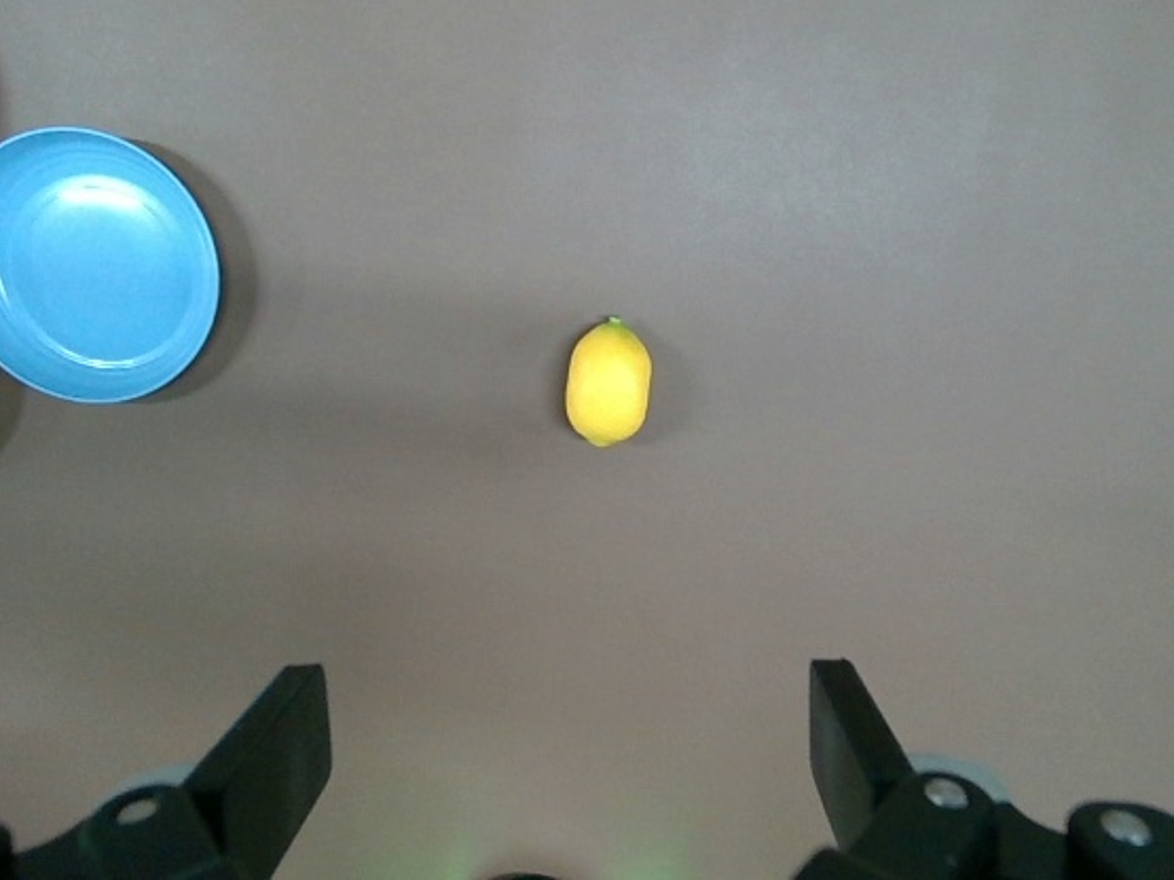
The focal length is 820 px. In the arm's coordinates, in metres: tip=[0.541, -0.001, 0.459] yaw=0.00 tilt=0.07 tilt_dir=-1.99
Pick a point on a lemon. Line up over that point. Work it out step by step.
Lemon: pixel (608, 367)
Going straight down, the gripper lands at: (620, 354)
Error right in the picture ≈ -0.009 m
Error up in the picture ≈ -0.008 m
Picture right, in the arm's axes = (cos(yaw), sin(yaw)) = (cos(0.00), sin(0.00)) = (1.000, 0.000)
Picture up, in the arm's axes = (-sin(yaw), cos(yaw)) = (0.000, 1.000)
Move = error right × picture right + error up × picture up = -0.009 × (1.000, 0.000) + (-0.008) × (0.000, 1.000) = (-0.009, -0.008) m
Target = tip + move = (0.541, -0.001) + (-0.009, -0.008) = (0.532, -0.009) m
Length of the move = √((-0.009)² + (-0.008)²) = 0.012 m
Lined up before the move (within 0.02 m)? 0.012 < 0.02, so yes
